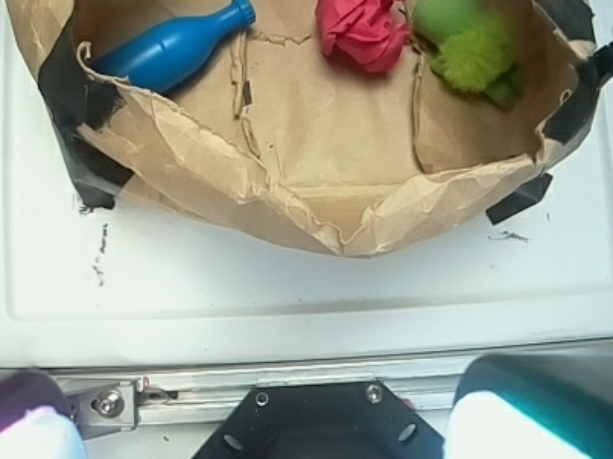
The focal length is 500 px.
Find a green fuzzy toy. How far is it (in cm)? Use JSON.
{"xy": [475, 61], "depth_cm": 26.5}
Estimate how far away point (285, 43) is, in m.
0.298
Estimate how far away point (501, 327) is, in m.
0.279
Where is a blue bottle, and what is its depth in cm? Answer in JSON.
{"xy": [171, 50], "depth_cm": 27.0}
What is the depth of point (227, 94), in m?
0.293
